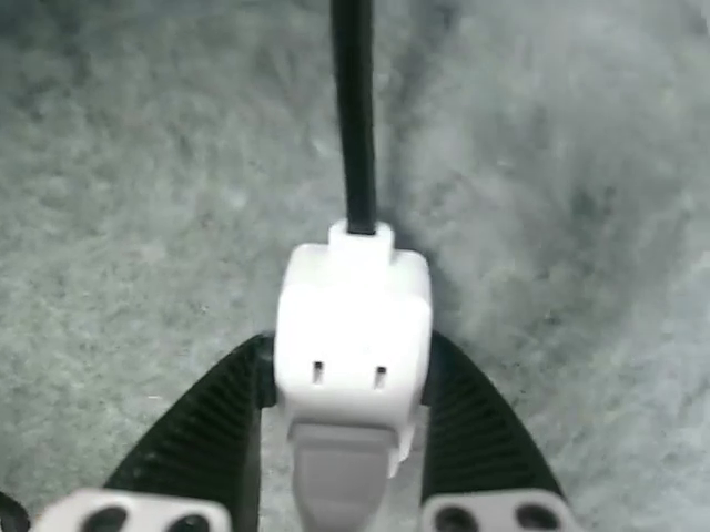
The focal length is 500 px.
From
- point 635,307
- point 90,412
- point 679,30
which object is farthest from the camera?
point 90,412

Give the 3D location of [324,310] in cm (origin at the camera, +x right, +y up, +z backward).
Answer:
(-0.9, -0.9, -10.5)

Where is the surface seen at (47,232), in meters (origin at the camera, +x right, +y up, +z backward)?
(-0.072, 0.008, -0.114)

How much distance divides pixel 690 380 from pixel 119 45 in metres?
0.146

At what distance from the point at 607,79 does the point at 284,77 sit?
0.196 feet

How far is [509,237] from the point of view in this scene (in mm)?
108

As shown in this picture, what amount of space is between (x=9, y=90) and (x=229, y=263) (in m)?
0.055

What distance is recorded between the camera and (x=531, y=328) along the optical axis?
11.8cm

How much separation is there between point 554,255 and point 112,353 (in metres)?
0.111

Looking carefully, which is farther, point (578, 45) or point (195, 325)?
point (195, 325)

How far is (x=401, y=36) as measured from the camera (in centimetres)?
9.1

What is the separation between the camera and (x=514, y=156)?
3.91 inches

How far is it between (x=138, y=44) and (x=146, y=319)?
0.063 m

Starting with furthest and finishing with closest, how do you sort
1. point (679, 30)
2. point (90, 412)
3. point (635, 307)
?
point (90, 412), point (635, 307), point (679, 30)

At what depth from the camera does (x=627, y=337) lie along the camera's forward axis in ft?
0.384

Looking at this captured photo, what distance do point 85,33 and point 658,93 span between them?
0.351 ft

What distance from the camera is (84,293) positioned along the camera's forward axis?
0.398 feet

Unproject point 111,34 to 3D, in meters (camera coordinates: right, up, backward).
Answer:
(-0.047, 0.043, -0.094)

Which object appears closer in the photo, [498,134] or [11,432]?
[498,134]

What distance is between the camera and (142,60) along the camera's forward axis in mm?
96

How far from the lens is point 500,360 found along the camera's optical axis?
123 mm

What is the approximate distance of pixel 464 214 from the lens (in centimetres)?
10.6
